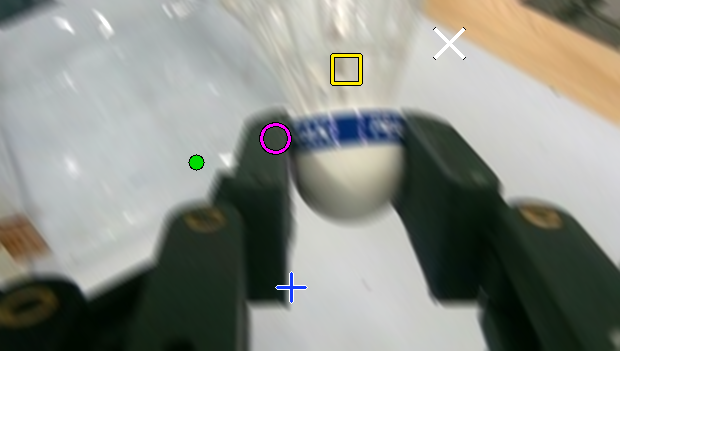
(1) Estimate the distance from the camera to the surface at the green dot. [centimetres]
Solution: 31.0 cm
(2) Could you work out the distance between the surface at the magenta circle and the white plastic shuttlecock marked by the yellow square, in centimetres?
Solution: 2.3 cm
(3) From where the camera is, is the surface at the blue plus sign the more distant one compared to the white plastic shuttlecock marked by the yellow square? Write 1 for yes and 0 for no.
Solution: 1
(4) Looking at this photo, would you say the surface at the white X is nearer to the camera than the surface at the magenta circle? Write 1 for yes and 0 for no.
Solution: 0
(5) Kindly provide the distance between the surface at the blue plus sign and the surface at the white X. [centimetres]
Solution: 24.1 cm
